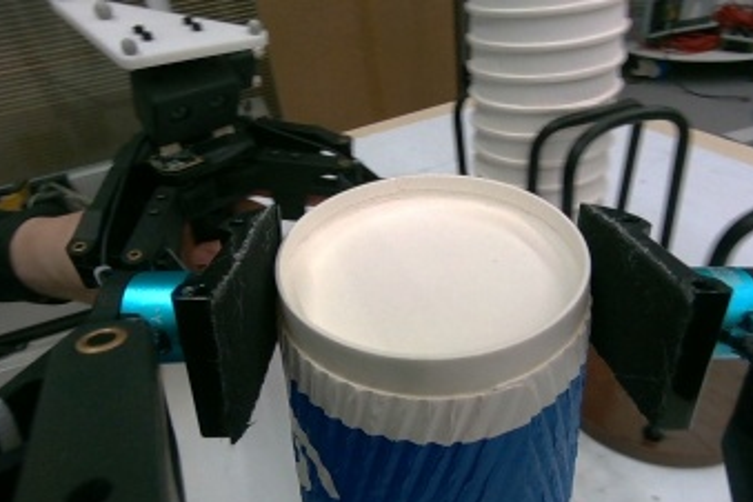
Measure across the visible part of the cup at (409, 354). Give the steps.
Physical span: about 5.3 cm
Edges: (283, 354), (585, 354)
Span in the image = 585 - 283 = 302 px
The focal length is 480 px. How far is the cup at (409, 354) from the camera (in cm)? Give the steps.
Depth = focal length * physical span / span in the image = 480 * 5.3 / 302 = 8.4 cm
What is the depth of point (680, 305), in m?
0.072
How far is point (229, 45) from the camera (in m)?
0.199
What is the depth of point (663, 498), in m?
0.205
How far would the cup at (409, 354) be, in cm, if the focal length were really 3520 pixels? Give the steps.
Depth = focal length * physical span / span in the image = 3520 * 5.3 / 302 = 61.8 cm
